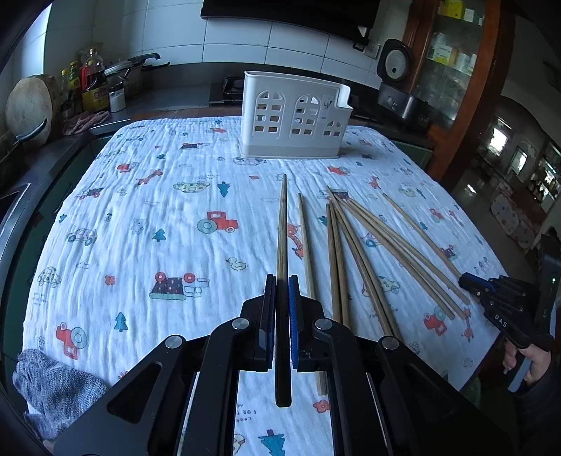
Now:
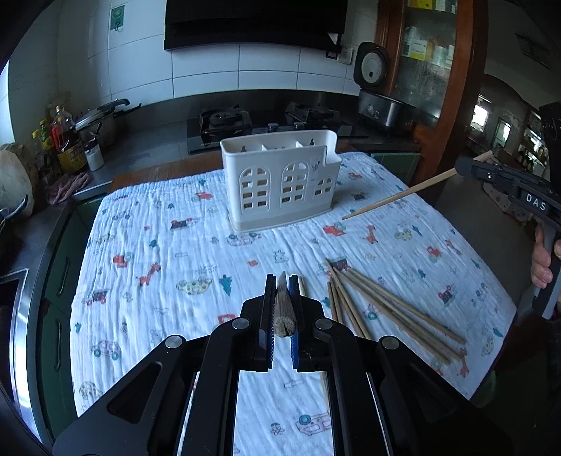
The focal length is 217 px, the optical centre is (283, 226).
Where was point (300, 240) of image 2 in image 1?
[304, 170]
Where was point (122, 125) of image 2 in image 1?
[148, 79]
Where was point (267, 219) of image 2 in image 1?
[275, 147]
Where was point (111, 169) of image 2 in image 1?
[131, 112]
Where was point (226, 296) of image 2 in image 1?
[220, 197]
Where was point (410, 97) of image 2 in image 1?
[429, 98]
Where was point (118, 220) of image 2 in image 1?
[131, 141]
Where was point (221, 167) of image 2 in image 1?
[239, 114]
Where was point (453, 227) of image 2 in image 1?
[457, 204]
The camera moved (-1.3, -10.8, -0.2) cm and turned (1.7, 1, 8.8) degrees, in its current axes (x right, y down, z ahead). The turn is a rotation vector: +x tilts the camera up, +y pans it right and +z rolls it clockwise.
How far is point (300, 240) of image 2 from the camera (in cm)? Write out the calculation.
In image 1: (304, 170)
Lens distortion: small
Without the rotation = (304, 170) rotated by (-1.7, -1, -8.8) degrees = (292, 175)
Disparity in y = 175 - 240 = -65 px
Pixels from centre = 175 - 226 = -51 px
Depth = (focal length * move down - pixels from centre * move ahead) / disparity = (217 * (-10.8) - (-51) * (-0.2)) / (-65) = (-2343.6 - 10.2) / (-65) = -2353.8 / (-65) = 36.2 cm
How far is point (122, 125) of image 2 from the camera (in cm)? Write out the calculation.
In image 1: (148, 79)
Lens distortion: too large to triangulate
Depth: about 75.1 cm
